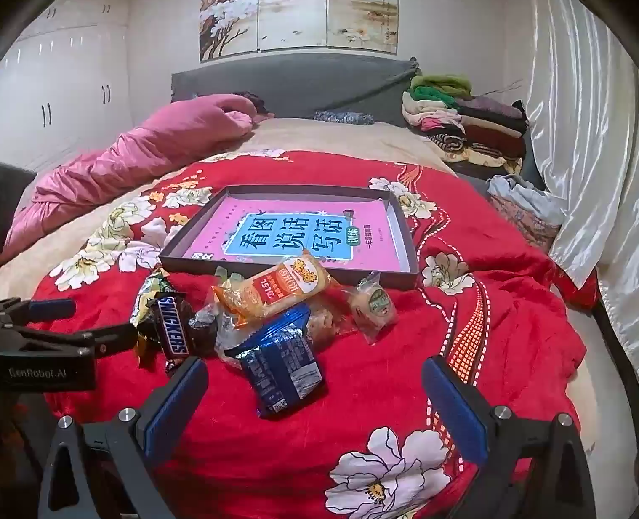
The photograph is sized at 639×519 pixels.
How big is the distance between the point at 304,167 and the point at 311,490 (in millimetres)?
626

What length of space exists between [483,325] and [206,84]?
2.500m

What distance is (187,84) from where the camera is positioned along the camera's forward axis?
1728 mm

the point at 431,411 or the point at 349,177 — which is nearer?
the point at 431,411

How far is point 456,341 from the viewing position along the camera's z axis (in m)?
0.211

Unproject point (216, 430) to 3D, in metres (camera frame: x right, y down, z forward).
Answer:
(-0.078, 0.127, 0.152)

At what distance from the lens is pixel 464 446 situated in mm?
59

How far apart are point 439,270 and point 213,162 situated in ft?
2.087

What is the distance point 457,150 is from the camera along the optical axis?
54.24 inches

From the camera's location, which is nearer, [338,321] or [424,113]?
[338,321]

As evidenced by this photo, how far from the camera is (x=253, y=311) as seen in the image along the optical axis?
7.62 inches

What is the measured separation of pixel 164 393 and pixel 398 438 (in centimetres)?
16.3

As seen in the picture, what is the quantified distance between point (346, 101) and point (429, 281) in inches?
77.26

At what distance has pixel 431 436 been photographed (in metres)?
0.149

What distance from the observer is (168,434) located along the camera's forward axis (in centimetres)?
6.0

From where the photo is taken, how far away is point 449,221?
0.368 m

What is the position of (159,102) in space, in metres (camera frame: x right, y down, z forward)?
(-1.576, -1.624, 1.876)

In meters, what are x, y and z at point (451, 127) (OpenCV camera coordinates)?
(0.856, -0.885, 1.376)

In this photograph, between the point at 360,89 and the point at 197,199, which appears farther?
the point at 360,89

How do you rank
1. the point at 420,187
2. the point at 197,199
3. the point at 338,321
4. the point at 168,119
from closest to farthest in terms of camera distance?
the point at 338,321
the point at 197,199
the point at 420,187
the point at 168,119

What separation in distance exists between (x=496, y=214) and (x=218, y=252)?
51.8 centimetres

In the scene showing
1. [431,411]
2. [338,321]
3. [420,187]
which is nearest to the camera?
[431,411]

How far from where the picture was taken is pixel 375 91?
1723 mm
